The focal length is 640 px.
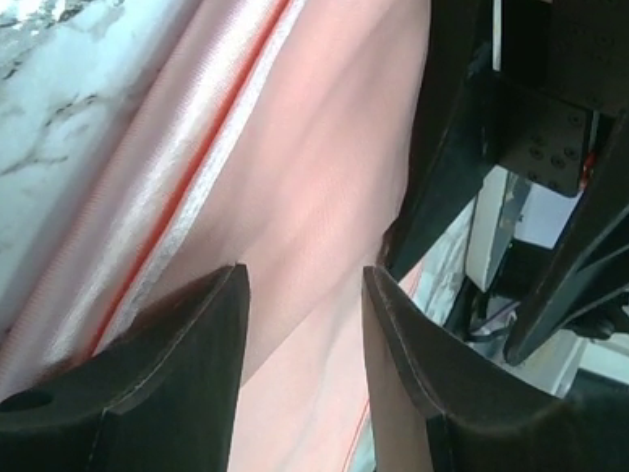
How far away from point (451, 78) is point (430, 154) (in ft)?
0.097

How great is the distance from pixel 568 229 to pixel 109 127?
0.160 meters

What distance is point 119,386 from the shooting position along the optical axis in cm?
8.0

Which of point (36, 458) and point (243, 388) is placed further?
point (243, 388)

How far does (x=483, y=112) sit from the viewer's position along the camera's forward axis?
0.826 ft

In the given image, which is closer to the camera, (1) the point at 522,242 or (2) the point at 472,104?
(2) the point at 472,104

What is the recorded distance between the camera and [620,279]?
234 mm

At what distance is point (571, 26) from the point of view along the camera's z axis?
0.693ft

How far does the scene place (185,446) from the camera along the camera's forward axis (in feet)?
0.309

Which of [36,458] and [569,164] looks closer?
[36,458]

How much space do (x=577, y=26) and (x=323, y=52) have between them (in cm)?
10.6

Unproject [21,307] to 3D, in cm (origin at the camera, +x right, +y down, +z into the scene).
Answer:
(-4.5, 1.1, 9.8)

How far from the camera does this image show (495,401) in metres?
0.073

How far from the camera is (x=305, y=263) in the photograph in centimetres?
18.6

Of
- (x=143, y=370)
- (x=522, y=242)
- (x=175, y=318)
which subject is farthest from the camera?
(x=522, y=242)

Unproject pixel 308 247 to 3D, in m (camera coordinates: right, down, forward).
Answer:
(-0.002, 0.003, 0.186)

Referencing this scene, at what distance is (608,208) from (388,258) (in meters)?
0.085

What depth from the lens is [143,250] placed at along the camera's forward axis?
0.113 metres

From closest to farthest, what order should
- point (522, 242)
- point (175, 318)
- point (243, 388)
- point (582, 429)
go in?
point (582, 429), point (175, 318), point (243, 388), point (522, 242)

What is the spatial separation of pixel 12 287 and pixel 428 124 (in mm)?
178

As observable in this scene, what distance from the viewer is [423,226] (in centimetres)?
25.5

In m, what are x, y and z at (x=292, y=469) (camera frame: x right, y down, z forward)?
(-0.008, 0.086, 0.240)

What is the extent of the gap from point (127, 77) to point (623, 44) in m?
0.168
